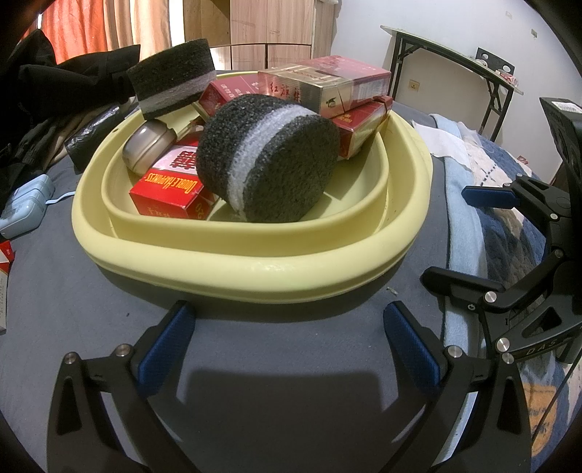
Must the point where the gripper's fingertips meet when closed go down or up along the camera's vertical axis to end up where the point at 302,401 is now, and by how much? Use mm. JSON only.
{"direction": "down", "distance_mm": 43}

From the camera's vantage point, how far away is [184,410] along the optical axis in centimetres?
7.7

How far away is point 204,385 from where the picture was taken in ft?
0.28

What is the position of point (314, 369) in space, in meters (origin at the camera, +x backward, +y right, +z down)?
(-0.094, 0.013, 0.064)

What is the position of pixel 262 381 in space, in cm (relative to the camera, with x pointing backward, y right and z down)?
(-9.1, -1.2, 6.9)

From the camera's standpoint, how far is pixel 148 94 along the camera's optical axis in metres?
0.10

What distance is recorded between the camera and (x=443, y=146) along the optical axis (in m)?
0.20

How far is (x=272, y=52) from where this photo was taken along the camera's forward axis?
120.8 centimetres

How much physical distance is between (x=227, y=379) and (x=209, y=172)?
96mm

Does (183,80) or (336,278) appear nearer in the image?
(336,278)

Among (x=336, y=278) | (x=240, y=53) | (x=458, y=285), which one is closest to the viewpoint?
(x=336, y=278)

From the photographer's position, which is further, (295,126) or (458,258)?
(458,258)

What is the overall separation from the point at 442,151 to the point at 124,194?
12.29 inches

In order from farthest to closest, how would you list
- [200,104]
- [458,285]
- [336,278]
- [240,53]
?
[240,53] → [200,104] → [458,285] → [336,278]

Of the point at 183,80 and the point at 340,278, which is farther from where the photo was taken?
the point at 183,80

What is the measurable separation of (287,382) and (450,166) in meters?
0.24

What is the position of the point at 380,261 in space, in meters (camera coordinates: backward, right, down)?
(-0.076, 0.034, 0.009)

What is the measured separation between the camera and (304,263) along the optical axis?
0.07 m

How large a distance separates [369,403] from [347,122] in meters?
0.15

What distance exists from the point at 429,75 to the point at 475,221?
1920 mm

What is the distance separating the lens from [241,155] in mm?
76

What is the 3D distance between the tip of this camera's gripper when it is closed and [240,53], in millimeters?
1878

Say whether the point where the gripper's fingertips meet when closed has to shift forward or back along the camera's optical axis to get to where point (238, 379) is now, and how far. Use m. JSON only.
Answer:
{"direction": "back", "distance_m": 0.040}

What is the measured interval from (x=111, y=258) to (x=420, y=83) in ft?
6.89

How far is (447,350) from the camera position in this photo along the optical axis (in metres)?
0.06

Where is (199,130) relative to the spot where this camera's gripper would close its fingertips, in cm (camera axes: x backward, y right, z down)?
(-1.5, -6.7, -11.6)

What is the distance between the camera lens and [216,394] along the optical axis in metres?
0.09
